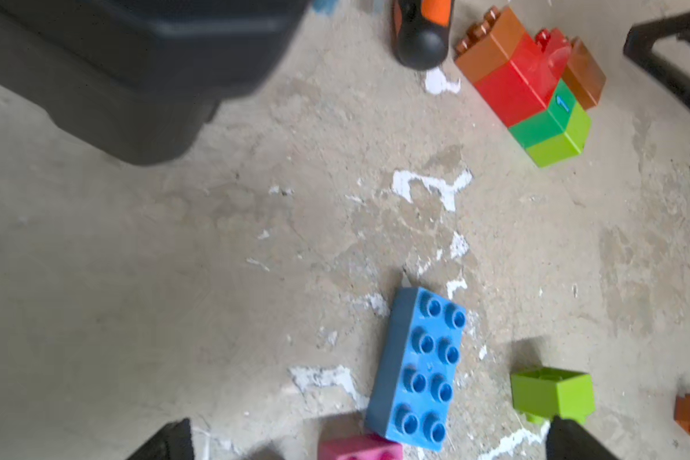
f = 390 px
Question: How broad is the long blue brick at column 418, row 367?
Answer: About 0.037 m across.

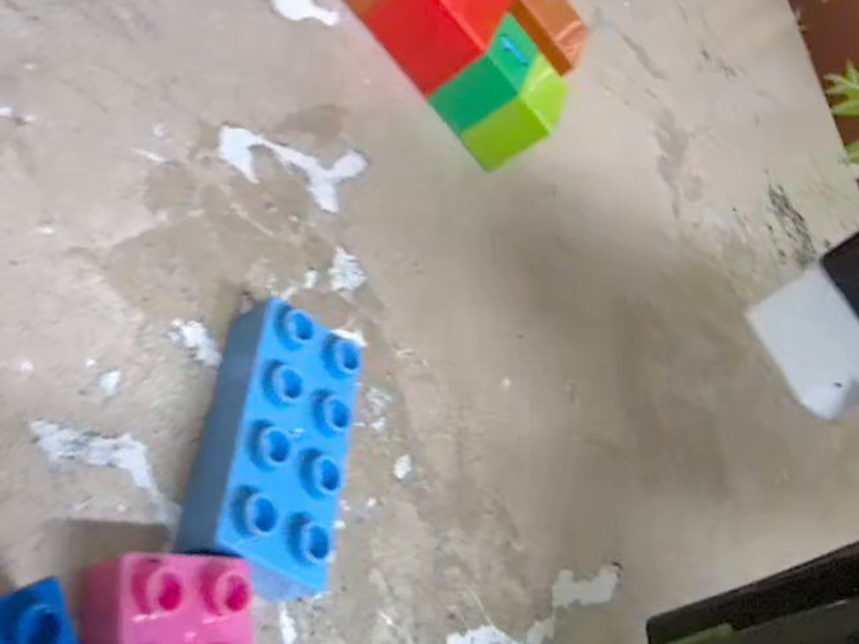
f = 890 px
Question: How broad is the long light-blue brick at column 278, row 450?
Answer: About 0.036 m across.

